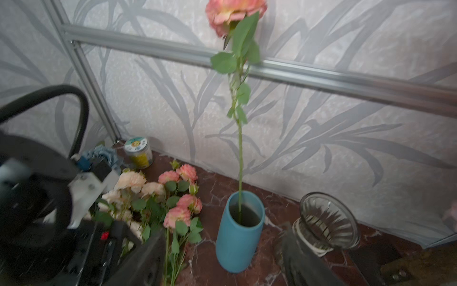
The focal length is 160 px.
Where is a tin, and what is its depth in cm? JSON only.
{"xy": [138, 153], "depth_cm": 56.7}
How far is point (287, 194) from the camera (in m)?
0.57
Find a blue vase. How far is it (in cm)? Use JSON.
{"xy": [239, 230], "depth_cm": 27.0}
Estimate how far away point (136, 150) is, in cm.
56.2
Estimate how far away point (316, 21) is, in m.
0.30
